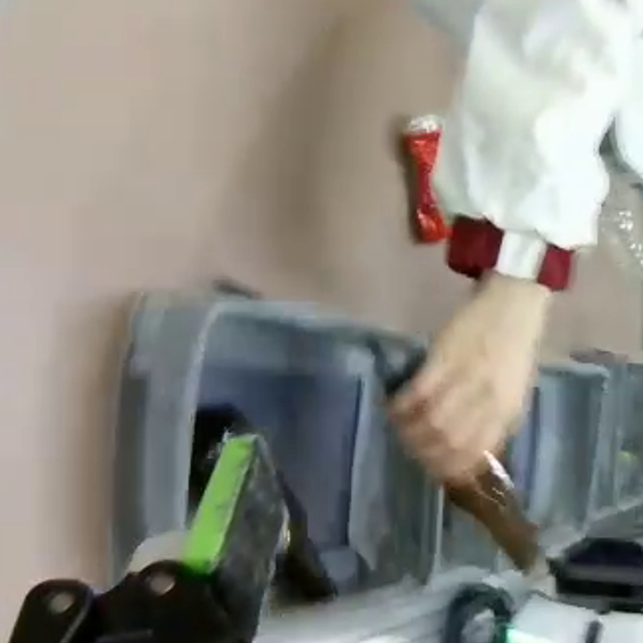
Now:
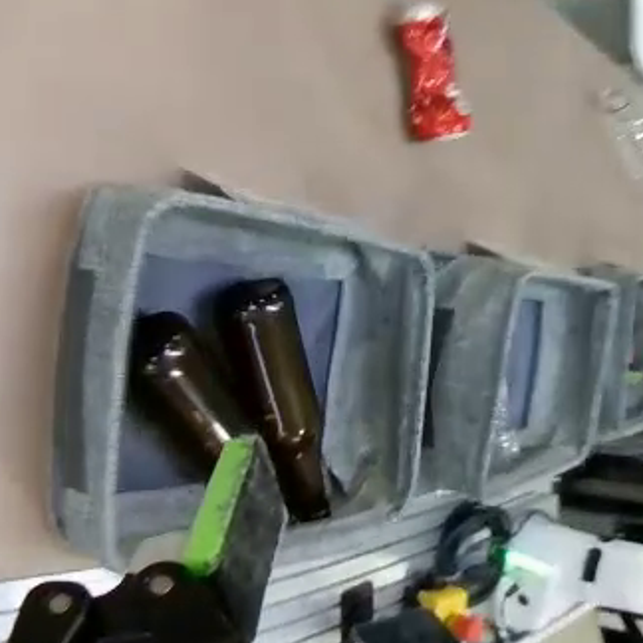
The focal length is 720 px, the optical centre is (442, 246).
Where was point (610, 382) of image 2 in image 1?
[604, 461]
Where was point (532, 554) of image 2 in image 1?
[534, 631]
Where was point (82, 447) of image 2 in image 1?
[139, 533]
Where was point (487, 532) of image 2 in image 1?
[490, 613]
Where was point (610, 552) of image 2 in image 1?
[607, 623]
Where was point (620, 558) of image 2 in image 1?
[617, 628]
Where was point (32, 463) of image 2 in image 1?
[87, 549]
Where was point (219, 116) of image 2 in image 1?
[249, 225]
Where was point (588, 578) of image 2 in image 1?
out of view
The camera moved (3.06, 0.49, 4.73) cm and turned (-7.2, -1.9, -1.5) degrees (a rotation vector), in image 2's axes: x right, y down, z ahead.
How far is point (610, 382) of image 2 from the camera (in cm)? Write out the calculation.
In image 1: (604, 461)
Lens distortion: too large to triangulate
Depth by eye ~ 92.3 cm
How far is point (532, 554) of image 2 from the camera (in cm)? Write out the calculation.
In image 1: (534, 631)
Lens distortion: too large to triangulate
Depth by eye ~ 106.9 cm
